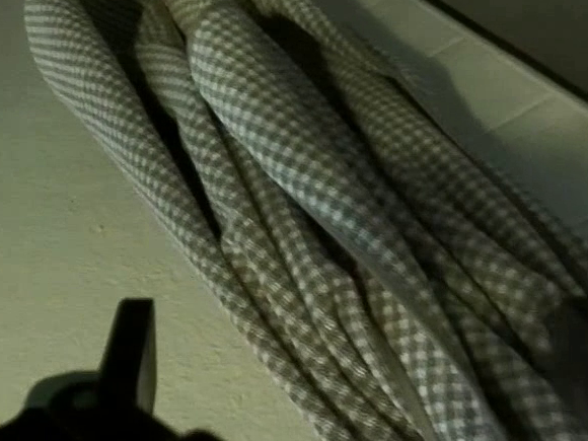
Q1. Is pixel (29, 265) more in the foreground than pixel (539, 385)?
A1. nope

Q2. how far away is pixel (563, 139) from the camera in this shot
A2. 0.551 m

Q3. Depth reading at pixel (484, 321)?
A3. 0.386 m

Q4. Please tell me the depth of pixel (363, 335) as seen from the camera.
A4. 0.382 m

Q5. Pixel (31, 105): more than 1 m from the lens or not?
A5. nope

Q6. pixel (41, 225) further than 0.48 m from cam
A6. yep

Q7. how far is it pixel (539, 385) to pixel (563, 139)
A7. 0.251 m

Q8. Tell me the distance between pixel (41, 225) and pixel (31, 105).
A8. 0.210 m

